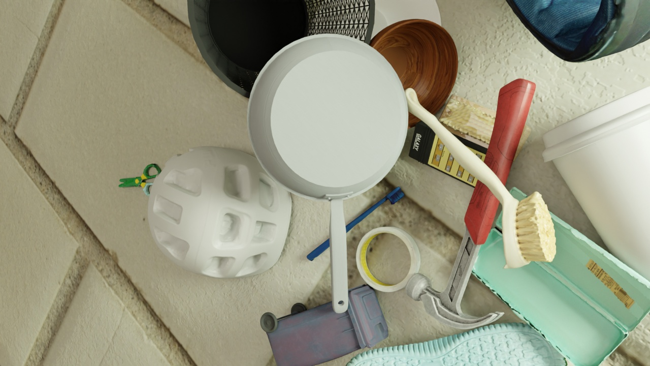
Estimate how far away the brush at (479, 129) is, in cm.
61.4
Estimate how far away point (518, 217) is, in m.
0.51
